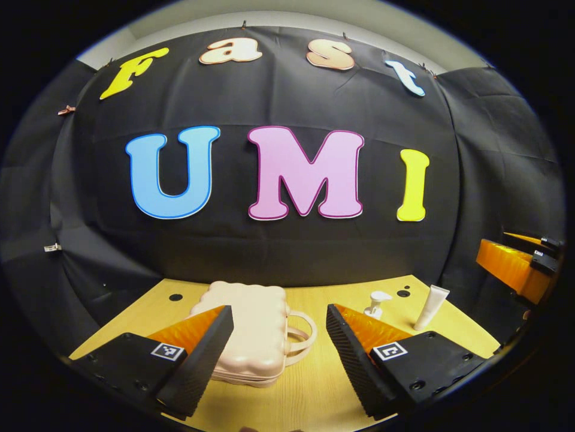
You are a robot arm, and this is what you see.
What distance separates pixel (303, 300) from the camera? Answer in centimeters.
61.7 centimeters
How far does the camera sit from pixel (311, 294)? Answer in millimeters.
657 millimeters
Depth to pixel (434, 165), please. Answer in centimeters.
61.6 centimeters
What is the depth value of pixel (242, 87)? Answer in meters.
0.486 meters
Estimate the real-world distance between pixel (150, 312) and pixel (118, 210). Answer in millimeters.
418 millimeters
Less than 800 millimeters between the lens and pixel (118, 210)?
Yep
